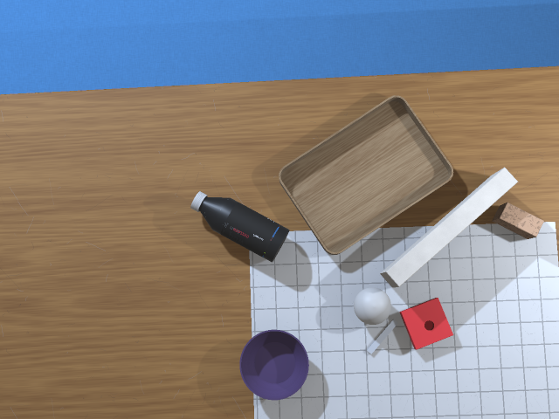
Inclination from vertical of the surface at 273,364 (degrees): 90
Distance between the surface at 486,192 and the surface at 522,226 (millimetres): 85
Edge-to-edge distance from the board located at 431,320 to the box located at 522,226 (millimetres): 150
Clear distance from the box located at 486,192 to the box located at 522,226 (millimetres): 15
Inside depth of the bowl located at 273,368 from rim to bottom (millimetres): 31
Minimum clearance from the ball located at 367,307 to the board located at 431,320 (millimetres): 19
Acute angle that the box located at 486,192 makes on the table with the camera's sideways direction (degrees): 41
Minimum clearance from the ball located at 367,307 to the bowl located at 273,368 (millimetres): 92
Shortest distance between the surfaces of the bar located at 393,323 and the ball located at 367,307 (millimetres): 18
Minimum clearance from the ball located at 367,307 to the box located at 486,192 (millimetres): 16
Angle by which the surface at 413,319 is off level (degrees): 0
